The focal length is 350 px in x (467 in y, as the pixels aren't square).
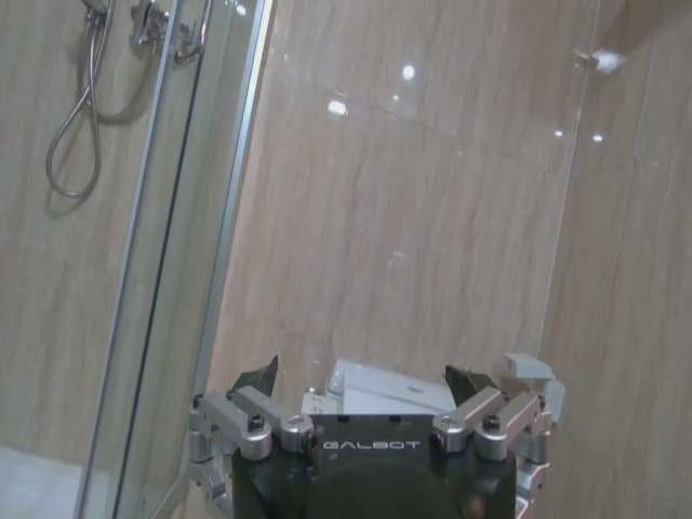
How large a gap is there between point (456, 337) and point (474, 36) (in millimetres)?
760

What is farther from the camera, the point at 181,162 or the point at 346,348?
the point at 346,348

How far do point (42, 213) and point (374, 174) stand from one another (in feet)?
3.357

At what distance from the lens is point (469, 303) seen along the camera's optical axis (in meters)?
1.174

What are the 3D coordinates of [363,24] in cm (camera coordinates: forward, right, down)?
(113.2, 5.3, -58.3)

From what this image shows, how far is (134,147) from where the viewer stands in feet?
3.547

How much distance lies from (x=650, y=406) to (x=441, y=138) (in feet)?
2.520

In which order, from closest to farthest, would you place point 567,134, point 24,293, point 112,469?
1. point 112,469
2. point 24,293
3. point 567,134

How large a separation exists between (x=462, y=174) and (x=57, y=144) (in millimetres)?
1275

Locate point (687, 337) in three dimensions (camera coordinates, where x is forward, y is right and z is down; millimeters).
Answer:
(733, 722, 118)

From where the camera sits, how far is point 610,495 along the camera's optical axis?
834 mm

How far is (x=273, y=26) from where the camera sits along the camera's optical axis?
3.639ft

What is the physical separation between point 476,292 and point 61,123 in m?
1.373

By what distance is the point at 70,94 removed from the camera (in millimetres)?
1069

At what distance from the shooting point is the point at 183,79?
69.4 cm

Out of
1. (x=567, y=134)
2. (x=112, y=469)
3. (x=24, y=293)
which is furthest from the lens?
(x=567, y=134)

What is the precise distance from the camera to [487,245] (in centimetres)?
117.7

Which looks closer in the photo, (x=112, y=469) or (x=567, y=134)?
(x=112, y=469)

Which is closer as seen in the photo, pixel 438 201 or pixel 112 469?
pixel 112 469

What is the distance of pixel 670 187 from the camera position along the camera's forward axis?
0.831m

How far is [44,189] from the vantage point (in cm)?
106.3

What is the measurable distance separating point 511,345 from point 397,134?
659 millimetres

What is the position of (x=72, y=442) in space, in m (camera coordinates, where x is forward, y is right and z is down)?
(1.040, -0.819, 0.401)
